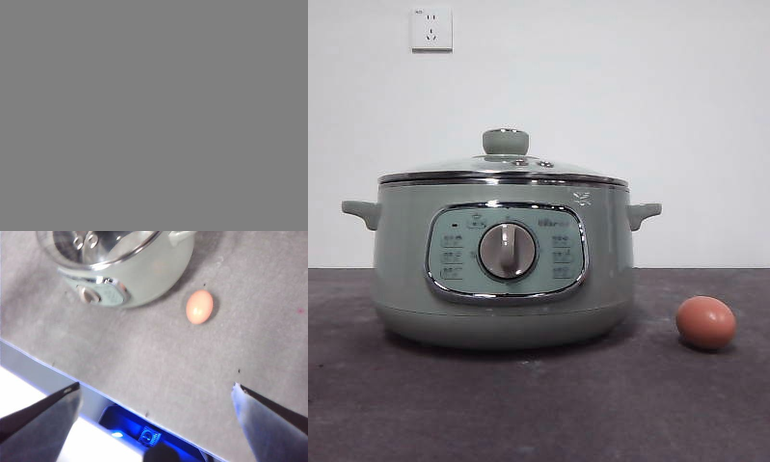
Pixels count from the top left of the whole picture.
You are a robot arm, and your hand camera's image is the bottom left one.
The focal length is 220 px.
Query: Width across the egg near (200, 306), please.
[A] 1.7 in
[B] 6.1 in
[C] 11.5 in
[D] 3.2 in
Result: A
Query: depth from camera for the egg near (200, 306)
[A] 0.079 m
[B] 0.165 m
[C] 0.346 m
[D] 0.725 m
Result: C
